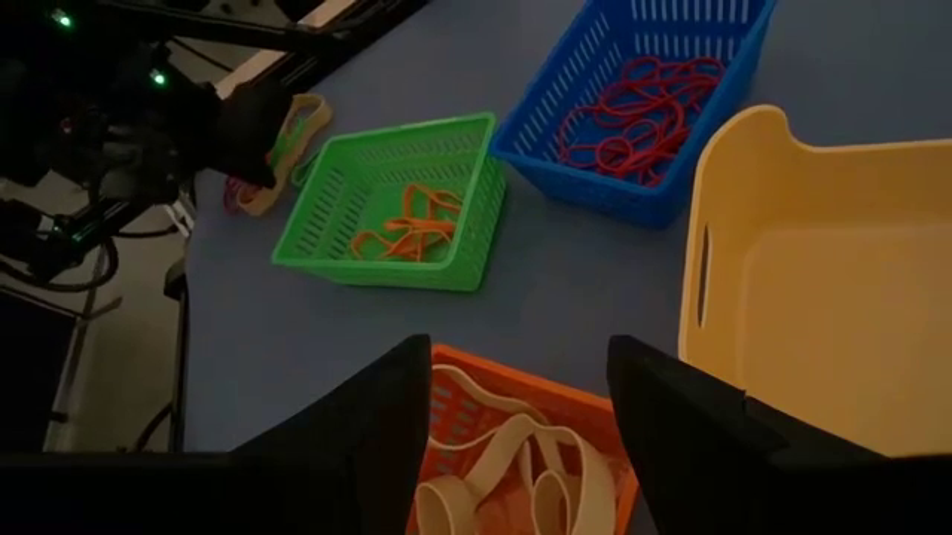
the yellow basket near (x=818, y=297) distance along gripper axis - 11.0 centimetres
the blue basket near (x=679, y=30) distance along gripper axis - 25.1 centimetres
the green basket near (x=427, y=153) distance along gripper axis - 26.1 centimetres
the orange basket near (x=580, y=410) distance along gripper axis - 7.6 centimetres
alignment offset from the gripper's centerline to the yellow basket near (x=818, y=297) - right: 14.9 centimetres, down: 3.6 centimetres
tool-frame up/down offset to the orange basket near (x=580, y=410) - down: 7.3 centimetres
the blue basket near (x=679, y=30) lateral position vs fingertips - right: 11.8 centimetres
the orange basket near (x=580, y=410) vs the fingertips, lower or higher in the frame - lower
